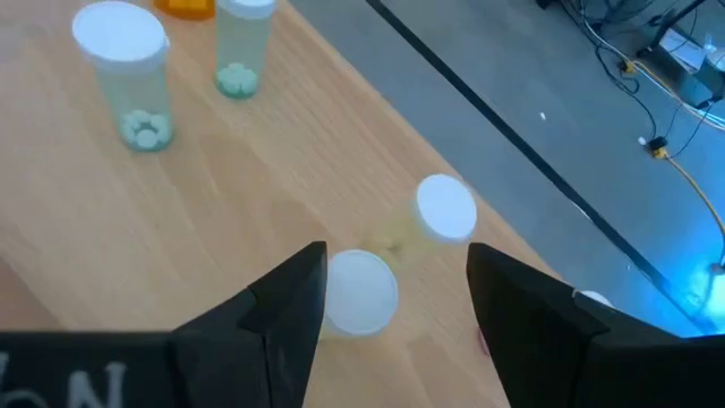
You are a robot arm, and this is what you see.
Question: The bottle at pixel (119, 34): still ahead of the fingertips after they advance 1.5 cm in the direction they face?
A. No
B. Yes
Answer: B

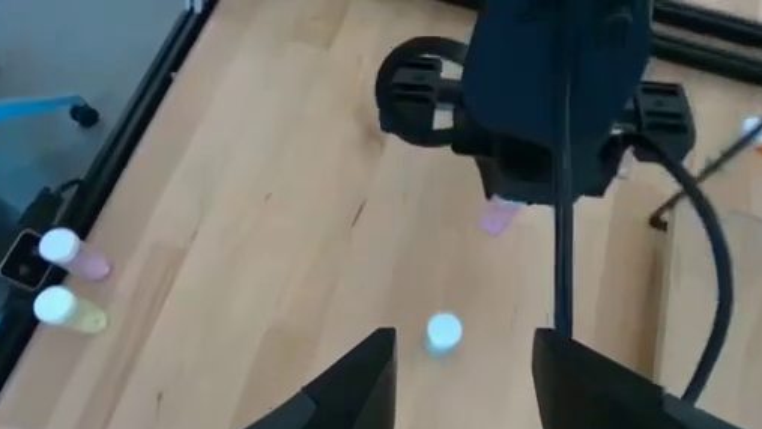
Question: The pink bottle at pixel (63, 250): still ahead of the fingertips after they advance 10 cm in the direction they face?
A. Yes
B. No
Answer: A

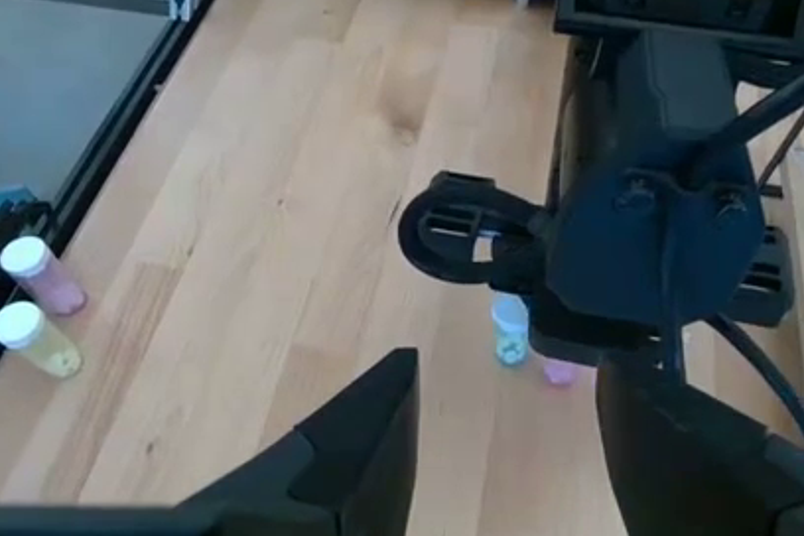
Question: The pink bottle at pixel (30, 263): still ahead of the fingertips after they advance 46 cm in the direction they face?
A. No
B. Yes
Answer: A

